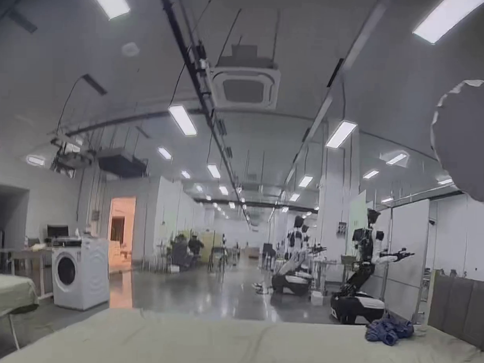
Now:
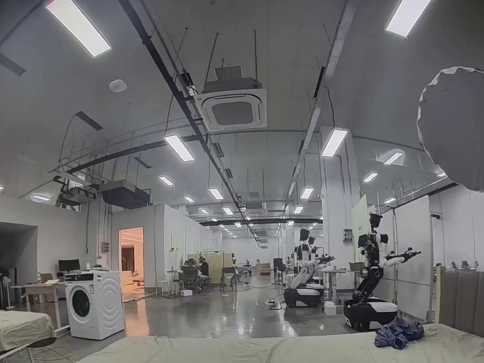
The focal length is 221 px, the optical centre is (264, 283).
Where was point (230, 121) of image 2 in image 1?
[239, 98]
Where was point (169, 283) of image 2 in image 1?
[157, 257]
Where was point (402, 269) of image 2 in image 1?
[393, 268]
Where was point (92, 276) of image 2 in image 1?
[80, 243]
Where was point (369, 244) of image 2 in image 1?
[364, 239]
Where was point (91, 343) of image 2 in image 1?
[73, 312]
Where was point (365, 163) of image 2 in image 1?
[368, 160]
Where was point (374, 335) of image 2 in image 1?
[365, 328]
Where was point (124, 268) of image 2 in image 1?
[112, 238]
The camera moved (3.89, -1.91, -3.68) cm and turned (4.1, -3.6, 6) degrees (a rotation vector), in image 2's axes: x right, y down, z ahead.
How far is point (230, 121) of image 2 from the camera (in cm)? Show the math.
Same point in image 1: (239, 98)
Lens distortion: too large to triangulate
Estimated depth ≈ 302.0 cm
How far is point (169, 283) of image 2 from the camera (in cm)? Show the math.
Same point in image 1: (157, 257)
Lens distortion: too large to triangulate
Estimated depth ≈ 669.1 cm
